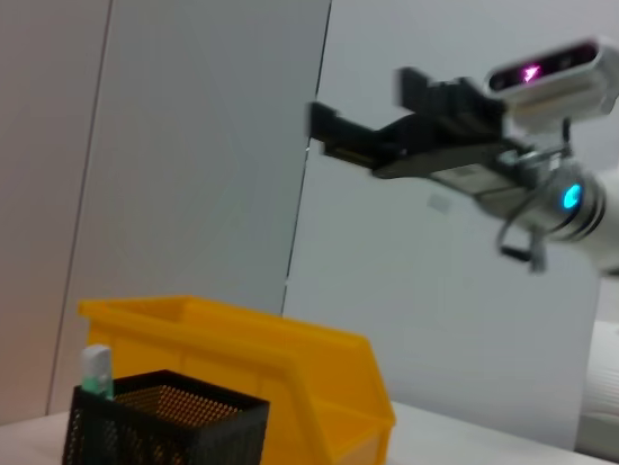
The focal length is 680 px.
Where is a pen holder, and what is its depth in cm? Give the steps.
Location: (160, 437)
Opposite edges: (66, 431), (266, 431)
Size in the image = 266 - 66 = 200 px
Physical size ≈ 9.8 cm
Distance from the camera = focal length × physical size / size in the image = 680 × 9.8 / 200 = 33.3 cm
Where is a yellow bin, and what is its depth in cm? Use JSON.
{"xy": [295, 381], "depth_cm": 44.2}
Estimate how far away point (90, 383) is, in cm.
32.9
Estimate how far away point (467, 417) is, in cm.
87.7
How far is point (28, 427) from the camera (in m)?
0.586
